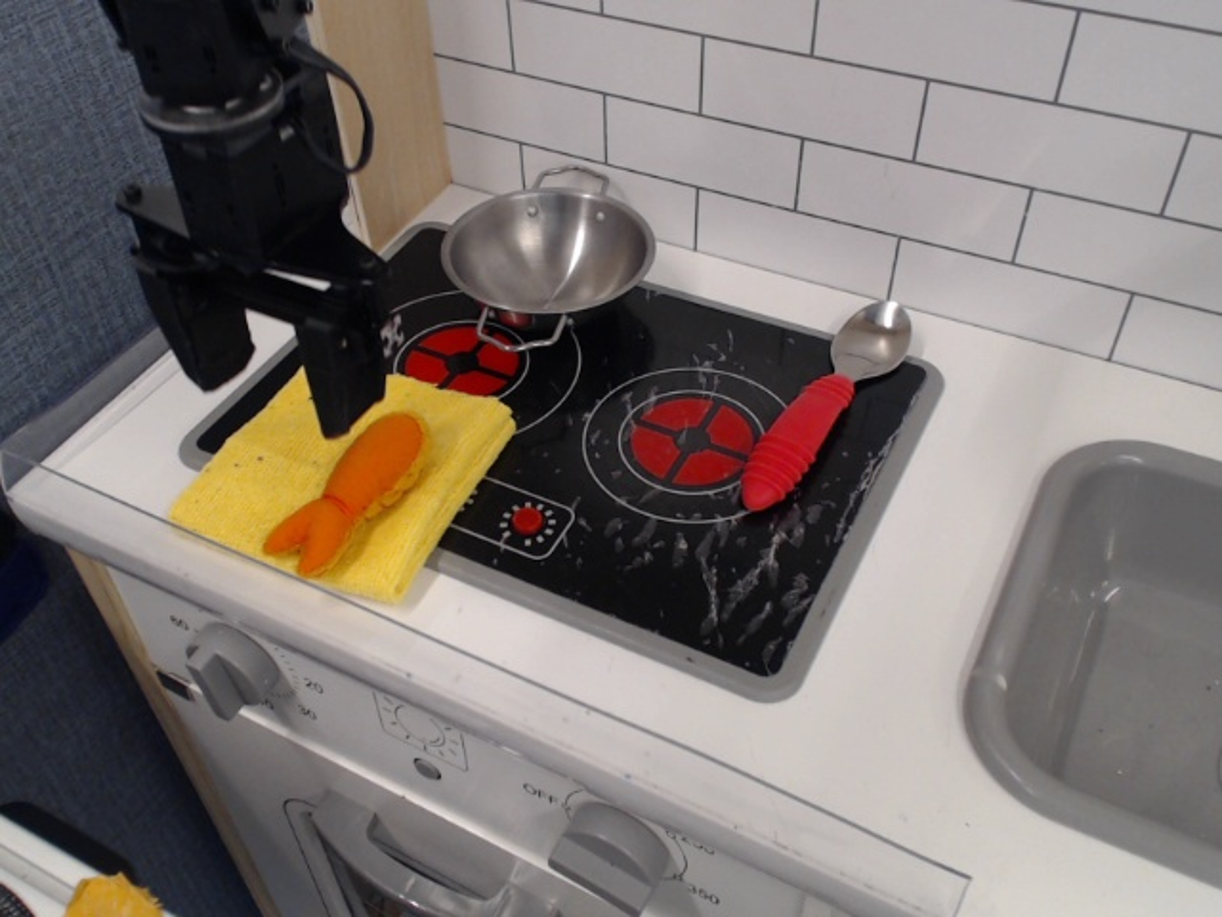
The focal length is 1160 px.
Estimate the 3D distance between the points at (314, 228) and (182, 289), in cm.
5.3
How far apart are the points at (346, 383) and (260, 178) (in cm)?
6.5
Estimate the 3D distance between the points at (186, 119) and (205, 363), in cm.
10.6
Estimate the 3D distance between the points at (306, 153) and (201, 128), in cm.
4.1
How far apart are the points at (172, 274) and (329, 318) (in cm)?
6.4
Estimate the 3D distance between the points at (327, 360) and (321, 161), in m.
0.06
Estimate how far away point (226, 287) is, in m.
0.37
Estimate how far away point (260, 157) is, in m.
0.33
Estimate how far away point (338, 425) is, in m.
0.37
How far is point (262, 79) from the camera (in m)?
0.33
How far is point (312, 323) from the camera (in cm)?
34.3
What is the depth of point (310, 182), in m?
0.35
